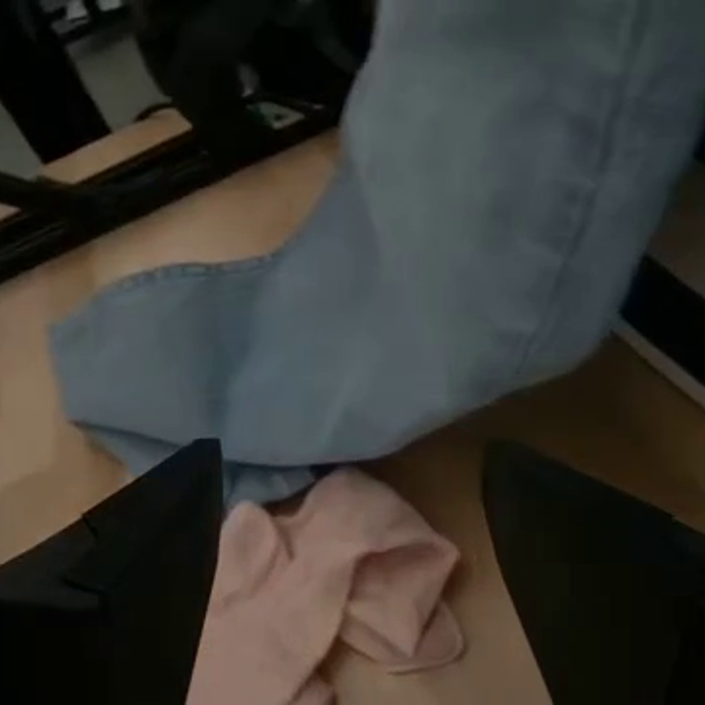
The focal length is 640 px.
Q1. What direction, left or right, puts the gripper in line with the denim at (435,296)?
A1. Right.

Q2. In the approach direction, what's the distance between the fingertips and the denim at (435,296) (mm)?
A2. 121mm.

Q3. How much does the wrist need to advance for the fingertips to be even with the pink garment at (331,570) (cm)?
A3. 13.8cm.

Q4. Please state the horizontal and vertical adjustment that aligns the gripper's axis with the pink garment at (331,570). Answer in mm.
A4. Right: 8mm and down: 135mm.

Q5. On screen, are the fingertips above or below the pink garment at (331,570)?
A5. Above.

